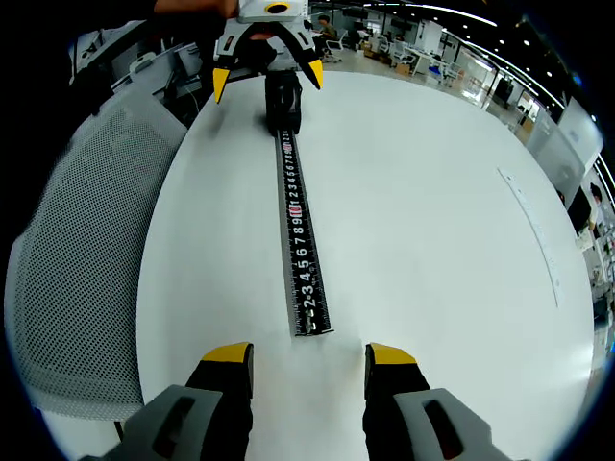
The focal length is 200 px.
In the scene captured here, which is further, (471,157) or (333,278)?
(471,157)

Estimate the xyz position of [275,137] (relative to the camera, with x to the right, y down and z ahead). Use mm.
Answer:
(-46, -140, 240)

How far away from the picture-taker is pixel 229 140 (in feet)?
0.797

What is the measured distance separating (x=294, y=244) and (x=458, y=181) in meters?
0.238

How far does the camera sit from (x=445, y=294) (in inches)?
5.94

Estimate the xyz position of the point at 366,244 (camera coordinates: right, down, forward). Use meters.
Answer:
(0.049, 0.000, 0.172)

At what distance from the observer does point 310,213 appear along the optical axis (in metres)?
0.185

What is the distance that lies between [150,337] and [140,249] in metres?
0.123

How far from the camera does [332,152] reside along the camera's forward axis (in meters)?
0.225

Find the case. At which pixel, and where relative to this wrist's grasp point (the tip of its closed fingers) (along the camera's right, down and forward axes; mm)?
(282,102), offset (-40, -247, 92)

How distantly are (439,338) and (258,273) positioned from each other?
16.5 centimetres

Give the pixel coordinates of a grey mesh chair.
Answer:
[86, 240]

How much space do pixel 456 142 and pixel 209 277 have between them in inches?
16.49

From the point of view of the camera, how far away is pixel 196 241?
174mm

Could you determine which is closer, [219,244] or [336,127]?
[219,244]

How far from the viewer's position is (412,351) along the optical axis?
0.131m

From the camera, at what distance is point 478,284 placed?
15.3cm

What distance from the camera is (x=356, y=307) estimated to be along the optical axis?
149 millimetres

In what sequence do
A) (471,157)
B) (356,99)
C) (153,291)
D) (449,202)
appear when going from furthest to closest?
(356,99) > (471,157) > (449,202) > (153,291)

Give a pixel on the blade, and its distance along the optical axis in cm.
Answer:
(296, 230), 16.8 cm
